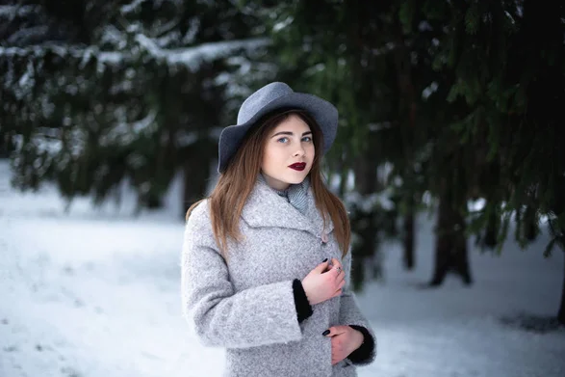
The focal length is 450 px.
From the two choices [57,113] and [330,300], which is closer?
[330,300]

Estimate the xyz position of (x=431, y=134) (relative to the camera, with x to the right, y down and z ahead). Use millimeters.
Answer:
(1595, -576, 4795)

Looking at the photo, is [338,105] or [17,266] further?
[17,266]

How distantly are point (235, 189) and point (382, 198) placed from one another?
16.0ft

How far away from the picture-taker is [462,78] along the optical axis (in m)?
3.08

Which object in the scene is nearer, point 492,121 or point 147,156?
point 492,121

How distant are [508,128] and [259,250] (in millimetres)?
2441

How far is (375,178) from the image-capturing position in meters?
7.92

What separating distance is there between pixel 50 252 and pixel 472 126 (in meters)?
7.42

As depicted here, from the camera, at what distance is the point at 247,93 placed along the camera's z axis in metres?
7.21

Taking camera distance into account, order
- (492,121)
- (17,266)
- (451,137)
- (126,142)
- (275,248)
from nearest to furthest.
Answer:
1. (275,248)
2. (492,121)
3. (451,137)
4. (17,266)
5. (126,142)

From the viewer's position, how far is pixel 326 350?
71.4 inches

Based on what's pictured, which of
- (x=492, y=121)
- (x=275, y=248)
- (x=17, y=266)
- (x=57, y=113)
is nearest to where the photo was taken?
(x=275, y=248)

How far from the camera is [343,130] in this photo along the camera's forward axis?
4.63 metres

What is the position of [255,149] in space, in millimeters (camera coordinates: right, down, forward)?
(-116, -166, 1935)

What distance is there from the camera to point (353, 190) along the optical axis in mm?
6691

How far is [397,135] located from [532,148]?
2.08 meters

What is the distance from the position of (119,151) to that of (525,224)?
8286mm

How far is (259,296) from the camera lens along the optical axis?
1674mm

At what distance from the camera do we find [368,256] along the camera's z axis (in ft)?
21.0

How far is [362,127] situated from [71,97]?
4.35 meters

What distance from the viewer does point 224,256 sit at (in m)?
1.83

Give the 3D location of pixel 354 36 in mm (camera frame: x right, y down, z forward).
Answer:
(699, -1472, 4340)
